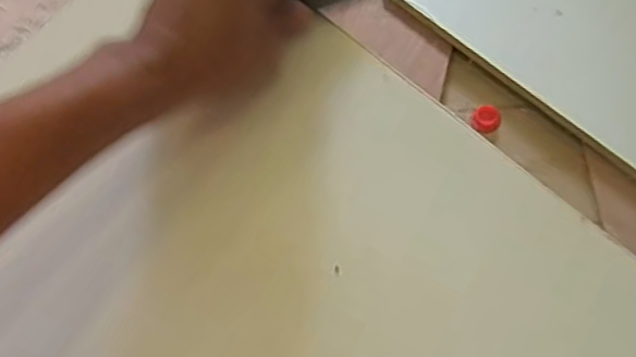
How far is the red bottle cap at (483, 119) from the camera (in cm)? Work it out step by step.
Endpoints: (470, 119), (501, 119)
True size ≈ 4.6 cm
Size in pixels = 501 - 470 = 31 px
Focal length ≈ 660 px
Distance = focal length * true size / size in pixels = 660 * 4.6 / 31 = 97.9 cm
